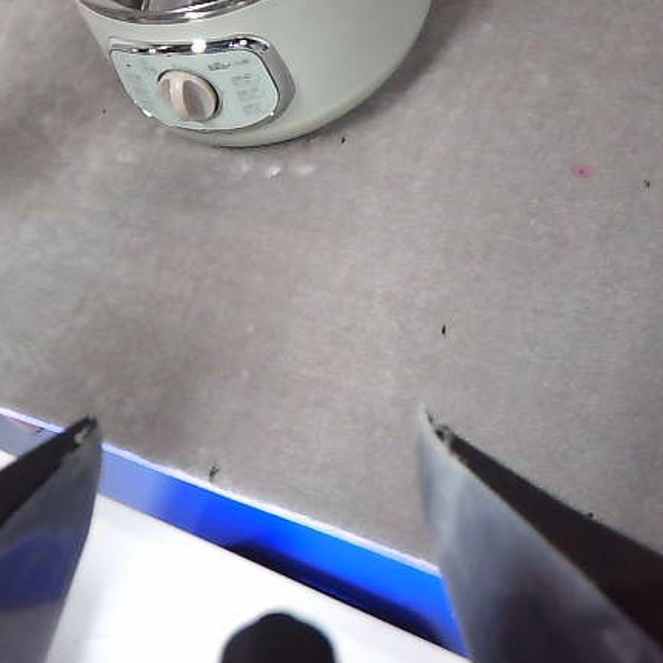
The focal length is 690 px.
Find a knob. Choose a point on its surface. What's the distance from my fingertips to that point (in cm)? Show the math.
Where the fingertips would meet: pixel (274, 467), depth: about 12.3 cm
Knob: pixel (193, 99), depth: about 43.5 cm
Forward = object depth - fingertip depth = 43.5 - 12.3 = 31.2 cm
Right of the fingertips: about -4.9 cm
Down from the fingertips: about -15.6 cm
Straight-line distance = sqrt(forward^2 + right^2 + down^2) = sqrt(31.2^2 + (-4.9)^2 + (-15.6)^2) = 35.2 cm
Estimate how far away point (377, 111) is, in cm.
49.3
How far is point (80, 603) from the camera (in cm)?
41.0
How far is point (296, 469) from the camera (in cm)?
40.2
